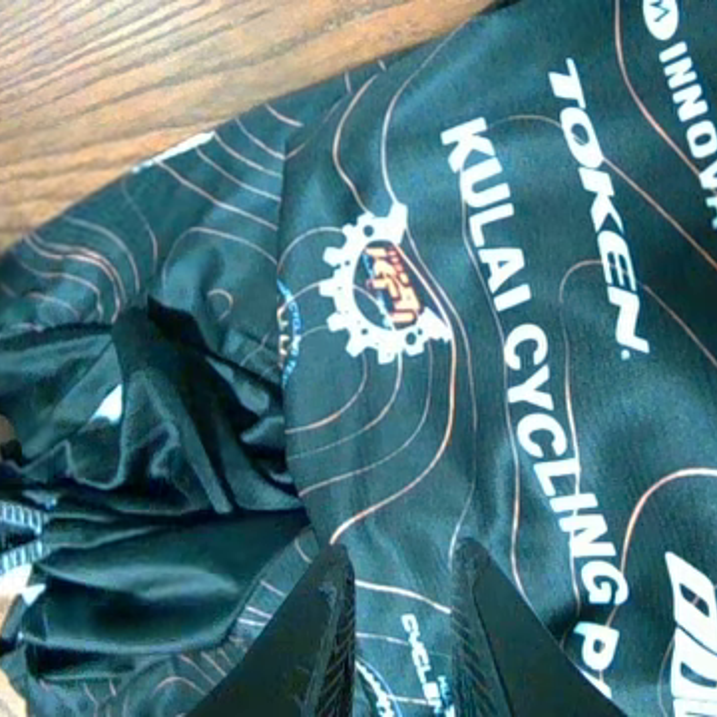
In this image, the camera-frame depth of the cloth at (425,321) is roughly 0.19 m.
